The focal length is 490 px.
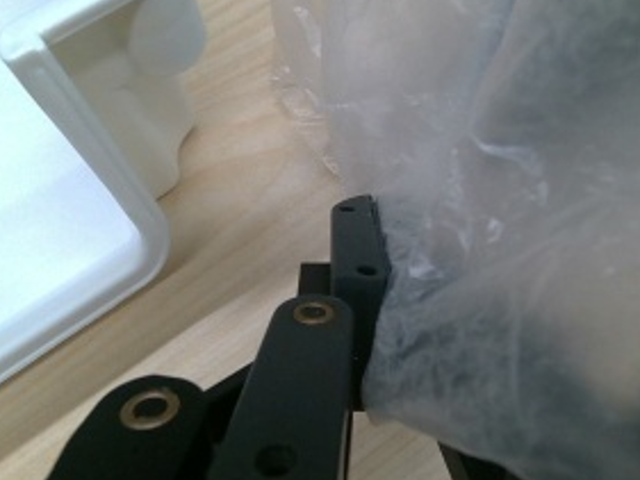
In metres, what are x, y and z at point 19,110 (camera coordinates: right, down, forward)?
(-0.102, -0.044, 0.169)

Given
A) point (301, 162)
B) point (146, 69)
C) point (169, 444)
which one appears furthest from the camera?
point (301, 162)

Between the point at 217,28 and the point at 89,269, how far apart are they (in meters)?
0.094

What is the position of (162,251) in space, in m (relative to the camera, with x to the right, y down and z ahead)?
(-0.038, 0.003, 0.120)

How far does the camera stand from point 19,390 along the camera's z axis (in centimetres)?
13.9

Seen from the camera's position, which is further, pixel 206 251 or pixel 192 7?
pixel 206 251

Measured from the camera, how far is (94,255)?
0.150 meters

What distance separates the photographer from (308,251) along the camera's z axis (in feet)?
0.482

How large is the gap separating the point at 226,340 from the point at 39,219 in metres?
0.071

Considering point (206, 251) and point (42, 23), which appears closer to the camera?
point (42, 23)

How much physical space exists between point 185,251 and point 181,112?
4.1 centimetres

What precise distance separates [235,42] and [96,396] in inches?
4.82

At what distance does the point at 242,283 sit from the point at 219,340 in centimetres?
1.7

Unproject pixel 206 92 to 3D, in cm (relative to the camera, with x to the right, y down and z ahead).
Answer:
(-3.8, -5.0, 16.7)

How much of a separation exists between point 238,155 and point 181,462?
118mm

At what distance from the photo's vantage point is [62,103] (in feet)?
0.275

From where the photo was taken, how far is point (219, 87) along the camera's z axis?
0.167 meters

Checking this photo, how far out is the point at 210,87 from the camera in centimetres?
16.7

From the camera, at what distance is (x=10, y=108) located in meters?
0.170

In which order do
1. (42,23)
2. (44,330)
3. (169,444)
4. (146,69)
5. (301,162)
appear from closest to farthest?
(169,444) < (42,23) < (146,69) < (44,330) < (301,162)

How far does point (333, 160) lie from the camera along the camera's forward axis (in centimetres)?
14.9

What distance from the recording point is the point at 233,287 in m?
0.145
